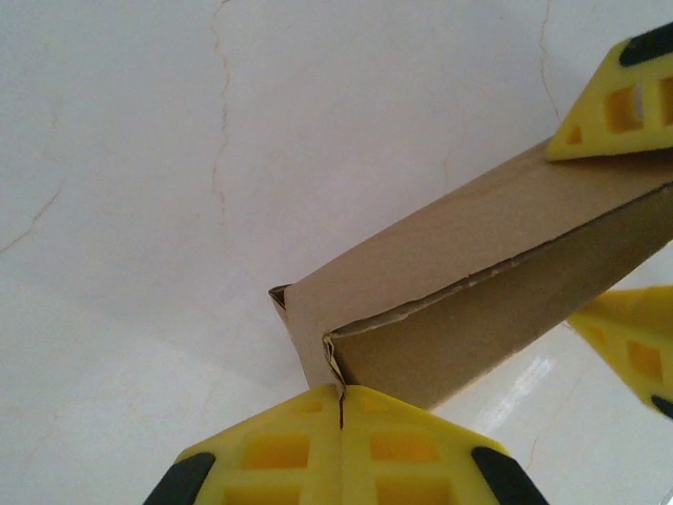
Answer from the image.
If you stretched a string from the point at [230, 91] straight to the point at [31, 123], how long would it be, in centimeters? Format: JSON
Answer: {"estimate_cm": 14}
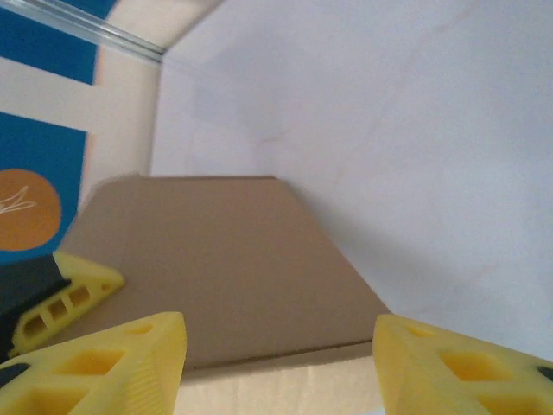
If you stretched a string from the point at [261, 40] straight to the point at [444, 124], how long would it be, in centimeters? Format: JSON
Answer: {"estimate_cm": 33}
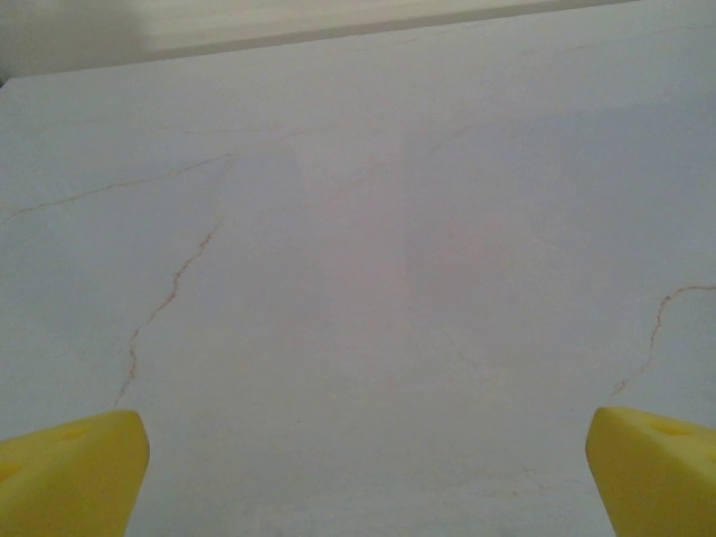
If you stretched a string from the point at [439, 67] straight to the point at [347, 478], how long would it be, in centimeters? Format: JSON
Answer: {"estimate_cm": 29}
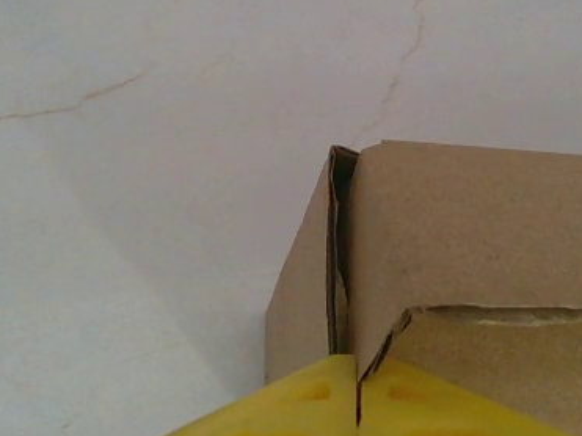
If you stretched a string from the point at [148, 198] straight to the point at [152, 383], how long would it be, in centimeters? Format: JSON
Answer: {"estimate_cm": 8}
